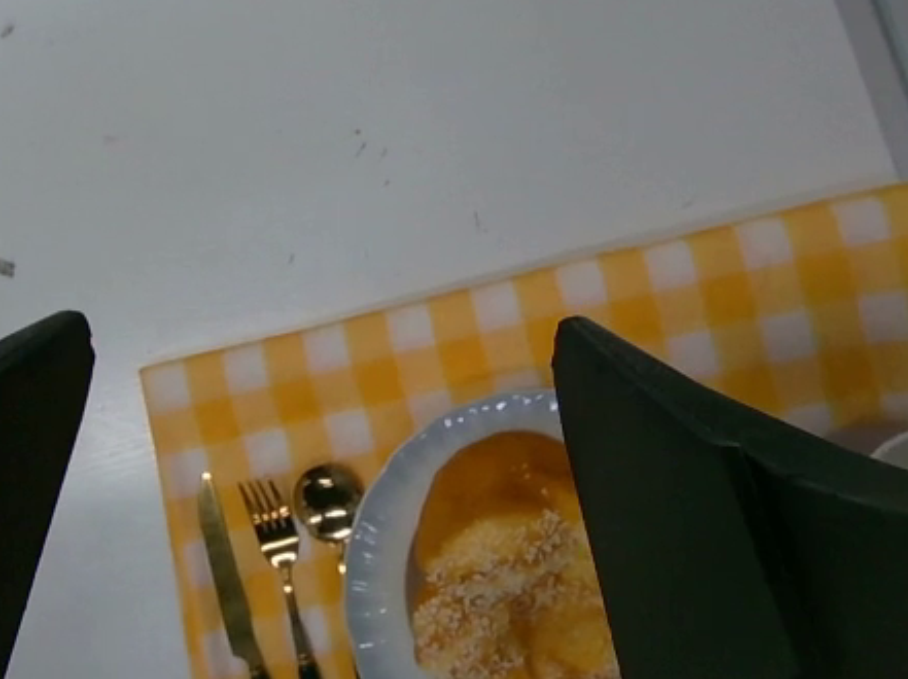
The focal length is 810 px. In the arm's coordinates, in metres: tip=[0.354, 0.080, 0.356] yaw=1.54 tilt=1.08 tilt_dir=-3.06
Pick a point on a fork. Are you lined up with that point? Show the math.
Fork: pixel (270, 513)
Where the gripper would land if lowered vertically: (462, 373)
Gap right in the picture ≈ -0.113 m
Gap up in the picture ≈ -0.081 m
Picture right, in the arm's axes = (cos(yaw), sin(yaw)) = (cos(1.54), sin(1.54)) = (0.031, 1.000)
Picture up, in the arm's axes = (-sin(yaw), cos(yaw)) = (-1.000, 0.031)
Move = gap right × picture right + gap up × picture up = -0.113 × (0.031, 1.000) + (-0.081) × (-1.000, 0.031) = (0.077, -0.116) m
Target = tip + move = (0.354, 0.080) + (0.077, -0.116) = (0.431, -0.036) m
Distance to move = √(0.077² + (-0.116)²) = 0.139 m
Lined up (within 0.02 m)? 0.139 ≥ 0.02, so no
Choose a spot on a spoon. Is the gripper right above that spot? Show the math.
Spoon: pixel (328, 490)
Where the gripper would land if lowered vertically: (462, 373)
Gap right in the picture ≈ -0.077 m
Gap up in the picture ≈ -0.066 m
Picture right, in the arm's axes = (cos(yaw), sin(yaw)) = (cos(1.54), sin(1.54)) = (0.031, 1.000)
Picture up, in the arm's axes = (-sin(yaw), cos(yaw)) = (-1.000, 0.031)
Move = gap right × picture right + gap up × picture up = -0.077 × (0.031, 1.000) + (-0.066) × (-1.000, 0.031) = (0.064, -0.079) m
Target = tip + move = (0.354, 0.080) + (0.064, -0.079) = (0.418, 0.001) m
Distance to move = √(0.064² + (-0.079)²) = 0.102 m
Lined up (within 0.02 m)? 0.102 ≥ 0.02, so no
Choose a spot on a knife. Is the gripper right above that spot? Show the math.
Knife: pixel (223, 568)
Where the gripper would land if lowered vertically: (462, 373)
Gap right in the picture ≈ -0.142 m
Gap up in the picture ≈ -0.113 m
Picture right, in the arm's axes = (cos(yaw), sin(yaw)) = (cos(1.54), sin(1.54)) = (0.031, 1.000)
Picture up, in the arm's axes = (-sin(yaw), cos(yaw)) = (-1.000, 0.031)
Move = gap right × picture right + gap up × picture up = -0.142 × (0.031, 1.000) + (-0.113) × (-1.000, 0.031) = (0.109, -0.146) m
Target = tip + move = (0.354, 0.080) + (0.109, -0.146) = (0.463, -0.066) m
Distance to move = √(0.109² + (-0.146)²) = 0.182 m
Lined up (within 0.02 m)? 0.182 ≥ 0.02, so no
